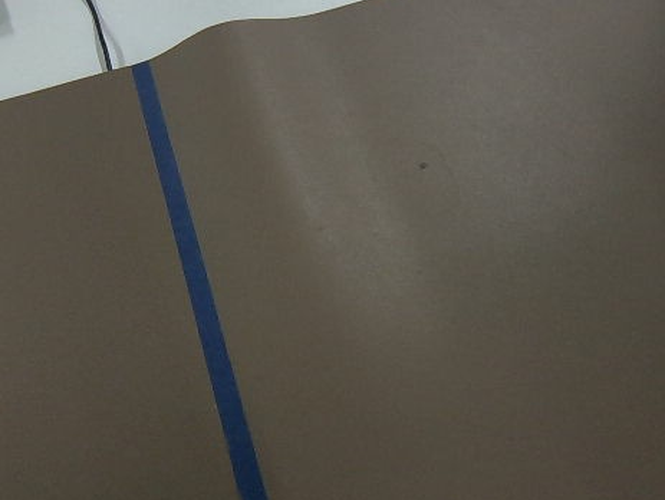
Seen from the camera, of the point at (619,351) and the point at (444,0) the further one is the point at (444,0).
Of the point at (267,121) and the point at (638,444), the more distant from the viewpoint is the point at (267,121).
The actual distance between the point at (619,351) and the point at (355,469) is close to 122 millimetres.
